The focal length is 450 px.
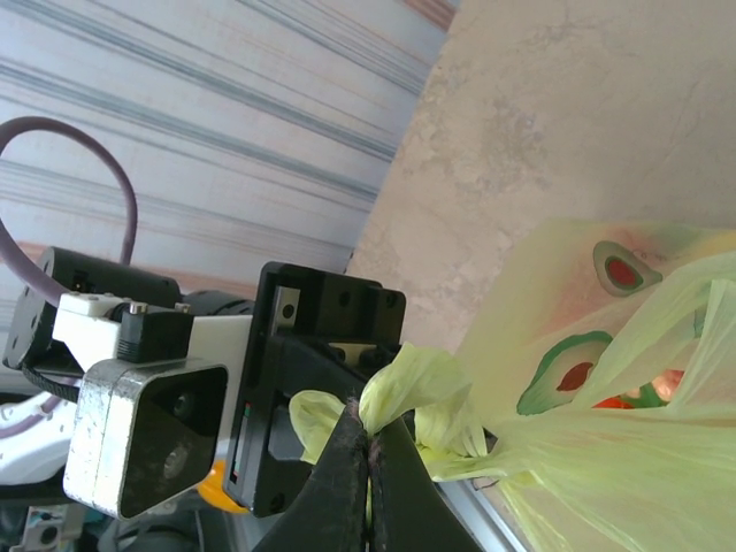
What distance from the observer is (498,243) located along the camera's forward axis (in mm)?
496

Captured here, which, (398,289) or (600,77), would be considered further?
(398,289)

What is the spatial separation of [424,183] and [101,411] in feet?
1.778

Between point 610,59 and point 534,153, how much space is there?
106 millimetres

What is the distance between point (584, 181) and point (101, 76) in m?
0.564

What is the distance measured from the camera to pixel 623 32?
41.7 cm

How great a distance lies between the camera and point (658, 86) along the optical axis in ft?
1.256

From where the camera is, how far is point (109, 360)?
0.138 m

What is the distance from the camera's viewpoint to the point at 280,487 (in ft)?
0.551

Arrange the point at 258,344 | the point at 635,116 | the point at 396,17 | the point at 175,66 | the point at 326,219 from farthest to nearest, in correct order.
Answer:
the point at 326,219
the point at 396,17
the point at 175,66
the point at 635,116
the point at 258,344

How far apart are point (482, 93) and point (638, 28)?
0.182 m

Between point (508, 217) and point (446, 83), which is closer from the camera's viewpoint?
point (508, 217)

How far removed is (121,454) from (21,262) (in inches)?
3.58

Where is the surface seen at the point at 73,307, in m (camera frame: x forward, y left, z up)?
(0.150, 0.097, -0.011)

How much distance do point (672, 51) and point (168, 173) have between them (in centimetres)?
59.3

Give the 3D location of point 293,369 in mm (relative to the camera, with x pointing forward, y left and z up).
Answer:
(156, 25, -33)

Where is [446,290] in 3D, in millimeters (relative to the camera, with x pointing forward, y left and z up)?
(549, -99, -21)

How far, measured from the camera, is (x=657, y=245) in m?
0.348

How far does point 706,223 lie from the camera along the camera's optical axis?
0.335 meters

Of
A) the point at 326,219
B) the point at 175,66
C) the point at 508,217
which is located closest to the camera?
the point at 508,217

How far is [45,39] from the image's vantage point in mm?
511

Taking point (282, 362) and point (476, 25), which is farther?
point (476, 25)

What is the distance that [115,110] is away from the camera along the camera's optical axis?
57.1 cm
